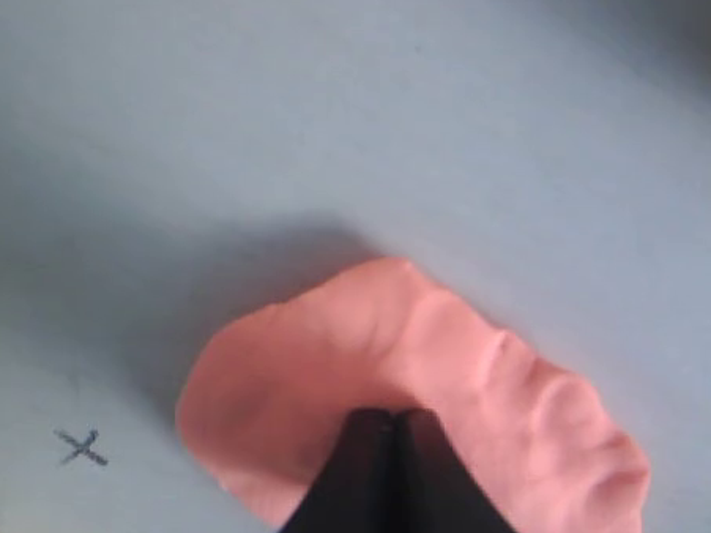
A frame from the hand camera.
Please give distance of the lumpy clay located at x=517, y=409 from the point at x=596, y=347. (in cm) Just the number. 1.9
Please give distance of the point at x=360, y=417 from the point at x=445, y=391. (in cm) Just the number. 1.9
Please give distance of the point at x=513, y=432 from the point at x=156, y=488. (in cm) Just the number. 6.7
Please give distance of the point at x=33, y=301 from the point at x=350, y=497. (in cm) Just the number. 7.7
